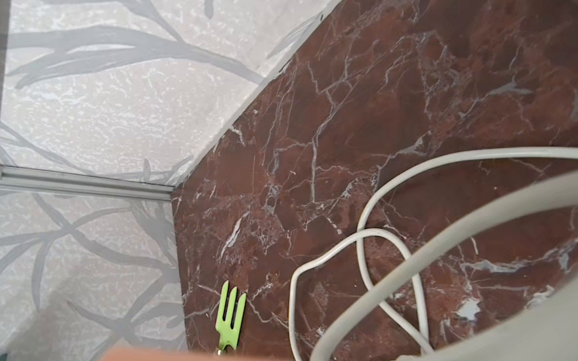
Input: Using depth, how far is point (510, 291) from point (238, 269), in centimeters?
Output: About 37.6cm.
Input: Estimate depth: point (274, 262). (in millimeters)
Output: About 484mm.
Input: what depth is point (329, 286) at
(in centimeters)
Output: About 40.9cm.
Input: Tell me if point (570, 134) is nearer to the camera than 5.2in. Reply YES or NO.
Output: NO.
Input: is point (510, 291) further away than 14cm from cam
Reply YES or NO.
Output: YES.
